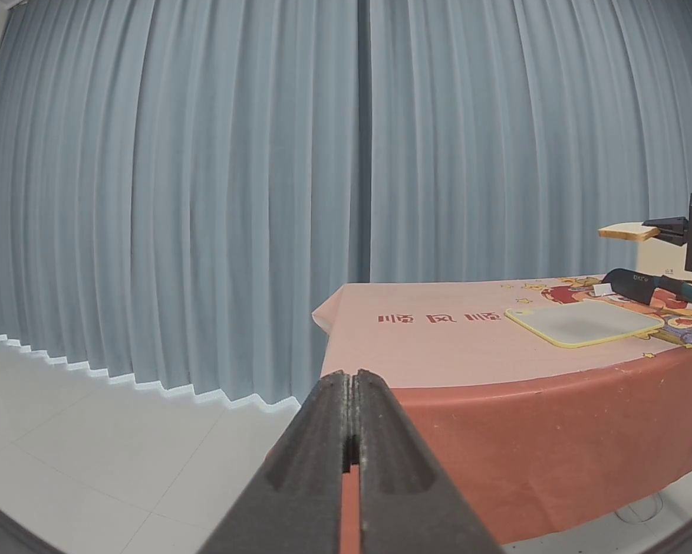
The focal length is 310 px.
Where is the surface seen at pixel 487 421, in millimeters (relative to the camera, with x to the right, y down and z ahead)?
(145, 155, 297)

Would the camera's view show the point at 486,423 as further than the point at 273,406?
No

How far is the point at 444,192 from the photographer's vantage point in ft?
4.302

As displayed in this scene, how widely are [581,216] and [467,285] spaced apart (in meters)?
1.019

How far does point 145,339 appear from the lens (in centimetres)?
148.5

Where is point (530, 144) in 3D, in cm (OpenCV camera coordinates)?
(88.5, -59.7, 122.9)

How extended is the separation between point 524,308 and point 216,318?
134.4cm

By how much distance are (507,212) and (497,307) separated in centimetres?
87.3

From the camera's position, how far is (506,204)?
1.268 metres

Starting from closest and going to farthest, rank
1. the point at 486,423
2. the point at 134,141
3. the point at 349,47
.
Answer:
the point at 486,423, the point at 349,47, the point at 134,141

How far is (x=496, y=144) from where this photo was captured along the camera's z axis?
1.233 meters

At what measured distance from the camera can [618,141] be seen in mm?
1197

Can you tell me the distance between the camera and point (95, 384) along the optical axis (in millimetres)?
1440

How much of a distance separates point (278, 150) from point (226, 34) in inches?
28.12

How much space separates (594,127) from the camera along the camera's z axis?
1.195m

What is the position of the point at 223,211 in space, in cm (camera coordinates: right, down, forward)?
(-56.6, -29.0, 132.9)

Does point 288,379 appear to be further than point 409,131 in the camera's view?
Yes

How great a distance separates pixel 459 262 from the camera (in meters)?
1.331

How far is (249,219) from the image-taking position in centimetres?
137.2

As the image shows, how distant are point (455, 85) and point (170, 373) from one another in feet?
6.708

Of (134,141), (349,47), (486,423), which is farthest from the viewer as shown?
(134,141)

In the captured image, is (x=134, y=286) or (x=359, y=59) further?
(x=134, y=286)

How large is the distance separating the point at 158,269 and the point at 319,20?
4.850ft
